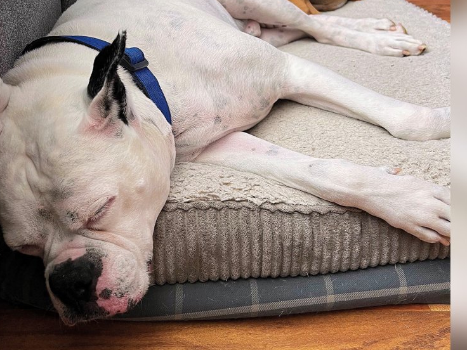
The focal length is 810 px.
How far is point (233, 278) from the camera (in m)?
1.061
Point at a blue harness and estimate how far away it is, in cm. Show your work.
Position in the image: (127, 61)
Edges: (43, 37), (169, 110)
Span in the image = sqrt((169 - 43)^2 + (110 - 37)^2) = 146 px
True span: about 20.0 cm
Distance = focal length * true span / span in the image = 810 * 20.0 / 146 = 111.0 cm
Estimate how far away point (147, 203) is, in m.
0.987
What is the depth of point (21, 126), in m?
0.977
